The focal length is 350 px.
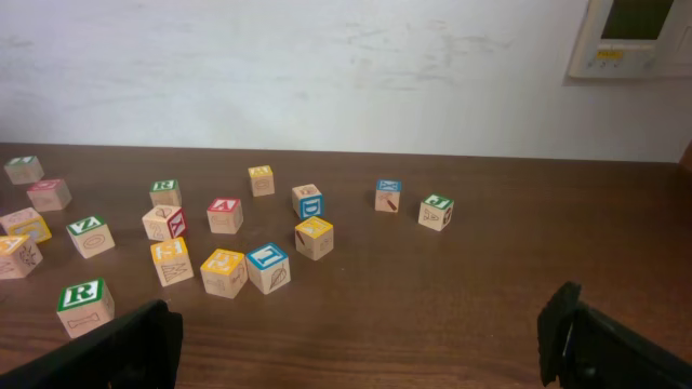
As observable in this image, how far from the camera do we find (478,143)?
0.63 metres

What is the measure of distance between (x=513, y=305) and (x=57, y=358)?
0.35 m

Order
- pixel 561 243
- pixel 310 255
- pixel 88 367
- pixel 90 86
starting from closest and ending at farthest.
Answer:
pixel 88 367
pixel 310 255
pixel 561 243
pixel 90 86

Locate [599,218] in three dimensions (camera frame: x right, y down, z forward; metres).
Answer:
(0.342, 0.034, 0.463)

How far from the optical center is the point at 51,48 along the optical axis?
0.56 meters

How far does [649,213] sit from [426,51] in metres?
0.39

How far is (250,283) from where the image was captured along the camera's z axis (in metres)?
0.34

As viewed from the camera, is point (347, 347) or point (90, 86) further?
point (90, 86)

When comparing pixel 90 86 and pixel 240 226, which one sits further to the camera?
pixel 90 86

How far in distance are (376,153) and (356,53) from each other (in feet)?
0.57

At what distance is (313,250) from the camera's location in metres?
0.37

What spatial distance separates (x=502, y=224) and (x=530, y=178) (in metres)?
0.16

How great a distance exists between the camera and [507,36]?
540 millimetres

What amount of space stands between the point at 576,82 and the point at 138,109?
745mm

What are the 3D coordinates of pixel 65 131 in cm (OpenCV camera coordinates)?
(-50.7, -11.3, 63.4)

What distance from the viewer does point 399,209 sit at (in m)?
0.47

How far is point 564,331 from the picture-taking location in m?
0.09

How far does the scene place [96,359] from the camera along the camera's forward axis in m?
0.07

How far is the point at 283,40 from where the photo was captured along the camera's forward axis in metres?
0.55

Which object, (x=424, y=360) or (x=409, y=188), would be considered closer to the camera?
(x=424, y=360)

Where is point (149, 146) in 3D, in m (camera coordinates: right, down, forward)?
(-0.358, -0.087, 0.647)

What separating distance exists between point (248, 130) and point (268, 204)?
0.21m

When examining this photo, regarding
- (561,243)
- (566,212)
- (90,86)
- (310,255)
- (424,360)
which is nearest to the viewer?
(424,360)
